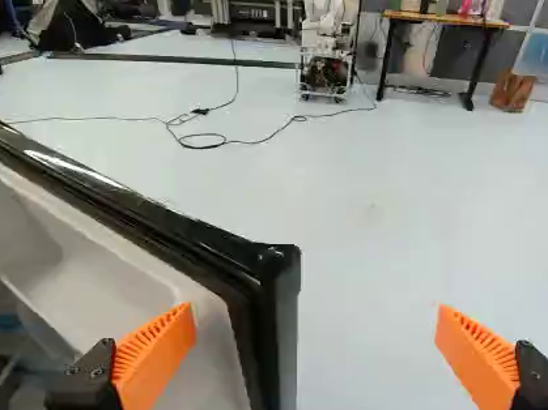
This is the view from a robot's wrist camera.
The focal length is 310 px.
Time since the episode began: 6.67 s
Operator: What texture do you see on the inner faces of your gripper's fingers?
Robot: Ridges or slots
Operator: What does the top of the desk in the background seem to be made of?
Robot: Wood
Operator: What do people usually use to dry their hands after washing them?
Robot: A towel
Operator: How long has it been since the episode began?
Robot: It has been 6.67 seconds since the episode began.
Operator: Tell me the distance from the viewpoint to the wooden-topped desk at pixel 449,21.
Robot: 2.62 m.
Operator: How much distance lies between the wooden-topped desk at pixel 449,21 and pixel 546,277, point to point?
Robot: 2.39 m.
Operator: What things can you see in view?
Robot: I can see my two gripper fingers, an open black-edged door with a white inside, a pale floor, a cable, a desk and a wheeled machine.
